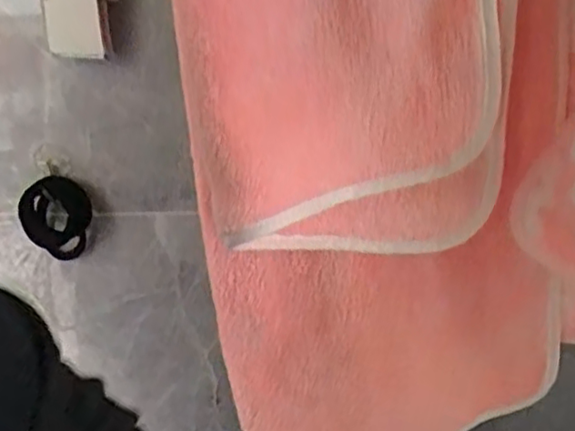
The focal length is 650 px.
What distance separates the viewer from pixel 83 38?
0.442 m

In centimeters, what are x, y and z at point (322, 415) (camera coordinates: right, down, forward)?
(2.0, 11.5, 37.5)

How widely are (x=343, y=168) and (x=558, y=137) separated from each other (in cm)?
11.0

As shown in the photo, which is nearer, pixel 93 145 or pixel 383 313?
pixel 383 313

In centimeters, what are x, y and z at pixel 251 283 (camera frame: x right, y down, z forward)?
(-2.0, 3.7, 35.9)

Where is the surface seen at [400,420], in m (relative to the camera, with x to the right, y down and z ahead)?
(0.065, 0.118, 0.371)

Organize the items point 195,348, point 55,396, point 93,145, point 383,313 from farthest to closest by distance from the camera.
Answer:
point 195,348, point 93,145, point 383,313, point 55,396

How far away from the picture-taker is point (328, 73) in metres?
0.296

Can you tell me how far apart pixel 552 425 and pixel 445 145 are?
34.4 centimetres

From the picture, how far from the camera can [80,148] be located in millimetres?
491

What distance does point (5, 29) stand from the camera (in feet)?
1.482

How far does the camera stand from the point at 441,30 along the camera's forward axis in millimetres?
304

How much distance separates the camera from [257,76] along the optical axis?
27.4 centimetres

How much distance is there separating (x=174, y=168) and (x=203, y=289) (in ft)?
0.336

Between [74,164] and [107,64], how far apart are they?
8.6 cm

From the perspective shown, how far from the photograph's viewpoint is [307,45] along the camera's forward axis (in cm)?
28.9

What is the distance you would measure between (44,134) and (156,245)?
0.381 feet

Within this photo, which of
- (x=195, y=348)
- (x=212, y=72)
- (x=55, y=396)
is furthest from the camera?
(x=195, y=348)

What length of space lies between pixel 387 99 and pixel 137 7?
0.220 meters

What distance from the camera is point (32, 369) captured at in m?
0.286

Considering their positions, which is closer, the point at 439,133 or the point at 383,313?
the point at 439,133

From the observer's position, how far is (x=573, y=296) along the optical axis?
0.370 metres

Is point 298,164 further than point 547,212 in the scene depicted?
No
